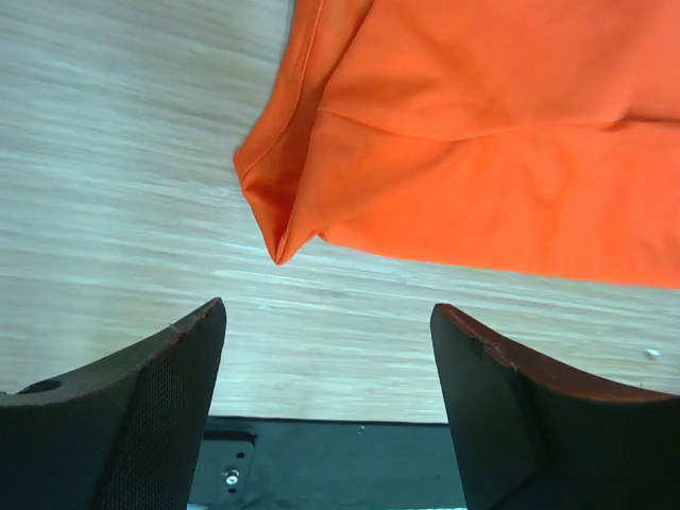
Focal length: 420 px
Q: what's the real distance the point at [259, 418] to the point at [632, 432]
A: about 0.298 meters
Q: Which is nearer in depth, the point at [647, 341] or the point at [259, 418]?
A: the point at [259, 418]
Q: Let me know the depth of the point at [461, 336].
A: about 0.113 meters
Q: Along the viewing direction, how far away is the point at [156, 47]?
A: about 0.196 meters
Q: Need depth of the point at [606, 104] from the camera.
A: about 0.253 meters
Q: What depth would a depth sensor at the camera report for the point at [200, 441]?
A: about 0.121 meters
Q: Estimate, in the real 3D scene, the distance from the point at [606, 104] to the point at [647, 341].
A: about 0.233 meters
